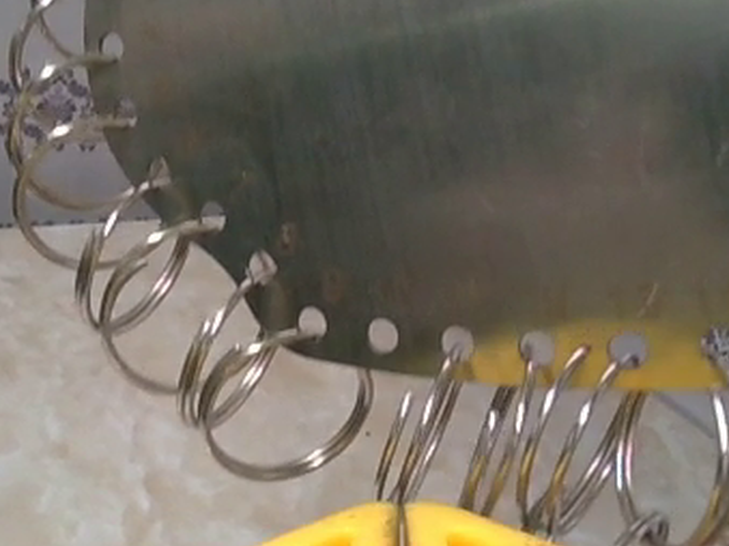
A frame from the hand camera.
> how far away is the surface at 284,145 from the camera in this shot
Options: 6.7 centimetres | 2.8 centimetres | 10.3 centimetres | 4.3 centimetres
10.3 centimetres
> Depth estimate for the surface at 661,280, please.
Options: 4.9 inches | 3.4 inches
3.4 inches
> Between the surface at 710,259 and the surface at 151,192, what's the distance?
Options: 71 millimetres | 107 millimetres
71 millimetres
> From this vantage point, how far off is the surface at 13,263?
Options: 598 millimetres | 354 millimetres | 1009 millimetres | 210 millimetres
598 millimetres
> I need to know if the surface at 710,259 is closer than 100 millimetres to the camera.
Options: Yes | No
Yes
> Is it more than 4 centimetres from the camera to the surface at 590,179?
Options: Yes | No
Yes
